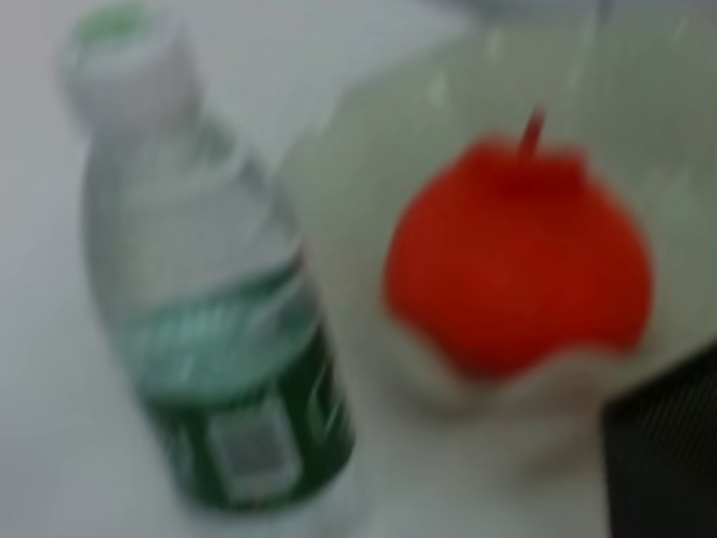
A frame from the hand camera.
Point (685, 287) is at a depth of 46.8 cm.
The scene depth at point (674, 88) is 51.8 cm.
Seen from the camera, point (304, 486) lies at a depth of 38.3 cm.
From the viewpoint of this photo, point (20, 291) is 54.6 cm away.
The scene depth at point (22, 239) is 57.6 cm.
The range from the camera to point (648, 226) is 50.2 cm.
distance from point (674, 88) to point (685, 287) is roughly 9.2 cm
